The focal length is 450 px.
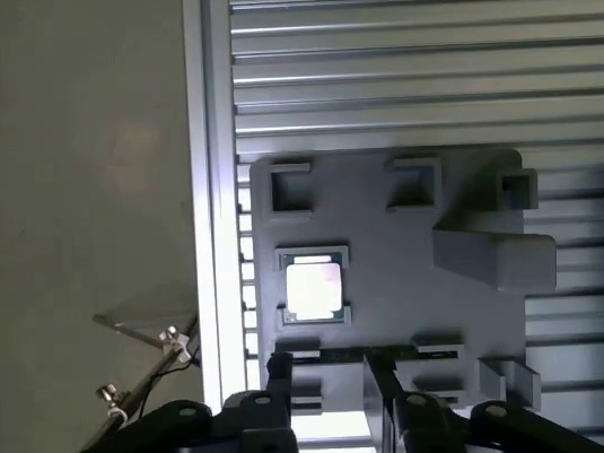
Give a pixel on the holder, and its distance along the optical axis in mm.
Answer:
(456, 303), 354 mm

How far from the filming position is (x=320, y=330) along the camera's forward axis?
1.148ft

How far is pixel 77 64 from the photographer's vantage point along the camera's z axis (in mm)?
1214

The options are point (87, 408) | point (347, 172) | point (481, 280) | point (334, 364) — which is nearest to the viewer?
point (481, 280)

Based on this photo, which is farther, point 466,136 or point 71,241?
point 71,241

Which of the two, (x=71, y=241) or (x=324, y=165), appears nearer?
(x=324, y=165)

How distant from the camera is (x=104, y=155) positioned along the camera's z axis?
1212mm

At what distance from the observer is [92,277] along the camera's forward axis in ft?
3.959

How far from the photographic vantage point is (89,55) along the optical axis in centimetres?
121.4

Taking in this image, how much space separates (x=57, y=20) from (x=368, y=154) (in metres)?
1.240

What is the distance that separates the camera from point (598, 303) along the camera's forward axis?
0.364 meters

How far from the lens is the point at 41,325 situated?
1.207 m

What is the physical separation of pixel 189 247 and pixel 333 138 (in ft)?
3.033

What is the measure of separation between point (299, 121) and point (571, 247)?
0.242 m

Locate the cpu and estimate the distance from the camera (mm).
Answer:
(314, 287), 336 mm

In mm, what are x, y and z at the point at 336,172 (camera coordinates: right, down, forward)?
(27, -42, 350)

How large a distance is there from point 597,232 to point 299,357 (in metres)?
0.260

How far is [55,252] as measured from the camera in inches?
47.57

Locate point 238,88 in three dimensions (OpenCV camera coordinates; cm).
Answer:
(-5.1, -11.0, 35.6)
